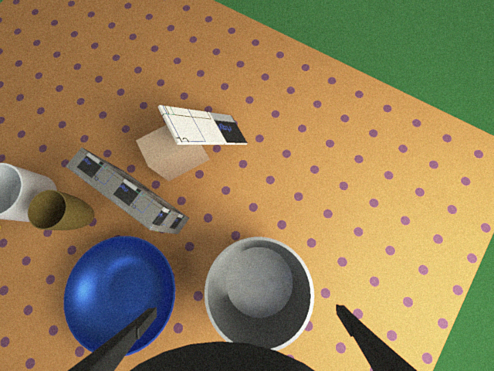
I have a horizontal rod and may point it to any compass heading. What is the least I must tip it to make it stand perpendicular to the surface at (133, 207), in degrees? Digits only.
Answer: 90
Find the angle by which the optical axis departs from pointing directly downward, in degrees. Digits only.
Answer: 13
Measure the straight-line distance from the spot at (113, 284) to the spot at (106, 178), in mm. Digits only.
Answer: 199
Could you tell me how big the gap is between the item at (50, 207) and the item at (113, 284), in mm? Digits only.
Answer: 44
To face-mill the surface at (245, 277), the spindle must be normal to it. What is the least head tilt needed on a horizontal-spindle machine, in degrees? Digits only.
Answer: 90
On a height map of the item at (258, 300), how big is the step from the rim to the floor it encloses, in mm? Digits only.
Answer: 113
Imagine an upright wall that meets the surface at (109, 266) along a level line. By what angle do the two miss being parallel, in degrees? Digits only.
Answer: 62
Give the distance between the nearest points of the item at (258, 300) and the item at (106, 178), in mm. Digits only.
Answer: 92
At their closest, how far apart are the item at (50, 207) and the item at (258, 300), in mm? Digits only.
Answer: 238
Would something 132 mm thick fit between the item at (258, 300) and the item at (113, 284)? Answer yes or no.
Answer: No
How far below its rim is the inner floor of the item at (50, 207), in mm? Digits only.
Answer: 82
